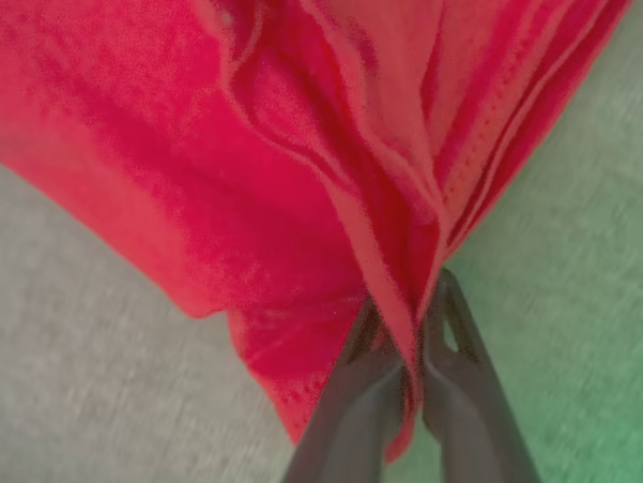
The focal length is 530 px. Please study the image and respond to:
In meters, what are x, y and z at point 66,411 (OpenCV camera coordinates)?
(-0.054, 0.036, 0.126)

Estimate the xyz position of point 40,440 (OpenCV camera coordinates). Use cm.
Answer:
(-6.0, 4.3, 12.9)

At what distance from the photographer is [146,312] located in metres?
0.12

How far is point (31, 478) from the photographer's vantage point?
0.13m

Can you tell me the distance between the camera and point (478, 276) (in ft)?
0.32

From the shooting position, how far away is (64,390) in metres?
0.12

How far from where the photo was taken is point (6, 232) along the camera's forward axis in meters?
0.12

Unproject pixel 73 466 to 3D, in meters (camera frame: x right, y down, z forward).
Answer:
(-0.053, 0.048, 0.127)

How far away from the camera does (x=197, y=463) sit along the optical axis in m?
0.12

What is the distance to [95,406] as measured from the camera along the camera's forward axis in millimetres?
123

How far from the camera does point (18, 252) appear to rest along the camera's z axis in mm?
125

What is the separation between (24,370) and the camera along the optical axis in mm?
128
